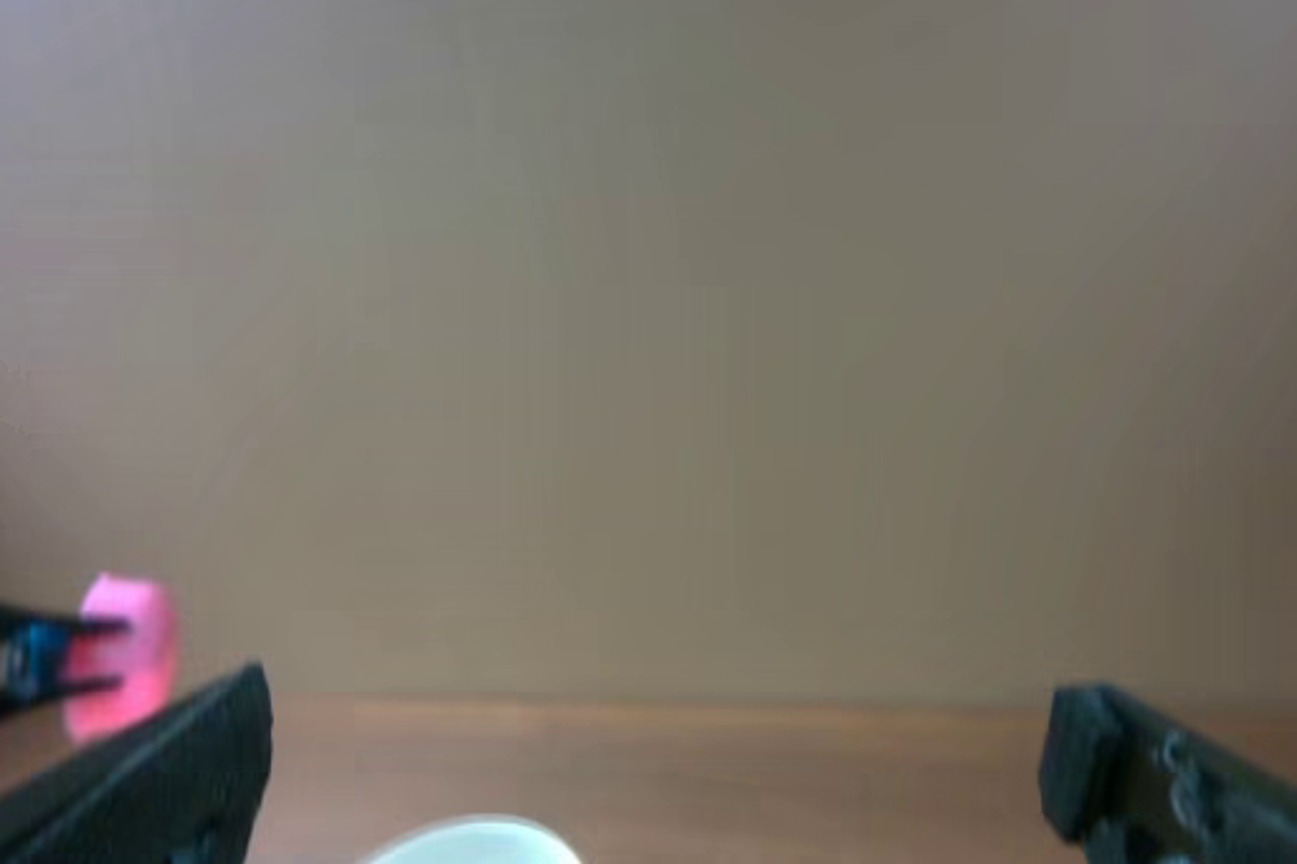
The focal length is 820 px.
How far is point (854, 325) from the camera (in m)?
0.58
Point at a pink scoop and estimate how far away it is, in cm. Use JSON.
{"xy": [135, 654], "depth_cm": 37.9}
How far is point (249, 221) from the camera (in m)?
0.67
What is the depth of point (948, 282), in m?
0.55
